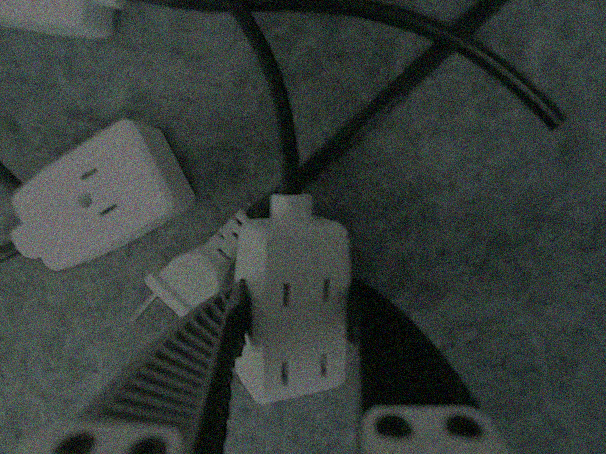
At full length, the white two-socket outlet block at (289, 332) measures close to 5.1 cm.
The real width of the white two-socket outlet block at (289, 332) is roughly 2.5 cm.
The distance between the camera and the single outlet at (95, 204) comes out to 12.1 cm.
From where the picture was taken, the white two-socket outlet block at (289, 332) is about 10.7 cm away.
